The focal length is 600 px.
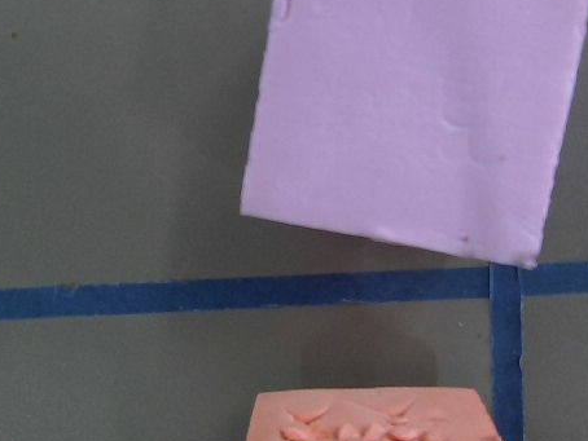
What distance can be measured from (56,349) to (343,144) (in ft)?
0.400

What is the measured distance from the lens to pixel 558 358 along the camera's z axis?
18.1cm

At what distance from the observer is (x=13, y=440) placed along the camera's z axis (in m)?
0.194

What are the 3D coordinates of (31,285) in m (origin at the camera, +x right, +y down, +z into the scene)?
(-0.080, 0.020, 0.189)

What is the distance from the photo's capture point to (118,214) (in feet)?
0.607

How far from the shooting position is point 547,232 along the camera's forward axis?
7.00 inches

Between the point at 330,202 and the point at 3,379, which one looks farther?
the point at 3,379

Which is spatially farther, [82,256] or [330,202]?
[82,256]

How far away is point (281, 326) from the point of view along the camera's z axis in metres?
0.185

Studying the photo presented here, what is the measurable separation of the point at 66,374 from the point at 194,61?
104mm

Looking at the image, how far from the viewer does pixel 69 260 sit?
188 mm

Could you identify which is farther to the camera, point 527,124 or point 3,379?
point 3,379

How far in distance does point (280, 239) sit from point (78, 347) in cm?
7.1

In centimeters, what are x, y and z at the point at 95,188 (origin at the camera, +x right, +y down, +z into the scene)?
(-6.0, -1.0, 18.5)

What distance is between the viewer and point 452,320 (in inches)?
7.17

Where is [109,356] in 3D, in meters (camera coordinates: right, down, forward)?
(-0.057, 0.042, 0.190)

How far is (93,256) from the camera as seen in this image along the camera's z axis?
187 mm

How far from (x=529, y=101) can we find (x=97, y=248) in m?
0.131

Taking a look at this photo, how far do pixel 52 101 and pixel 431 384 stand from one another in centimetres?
14.3

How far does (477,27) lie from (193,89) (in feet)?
0.301

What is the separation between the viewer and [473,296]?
0.593ft
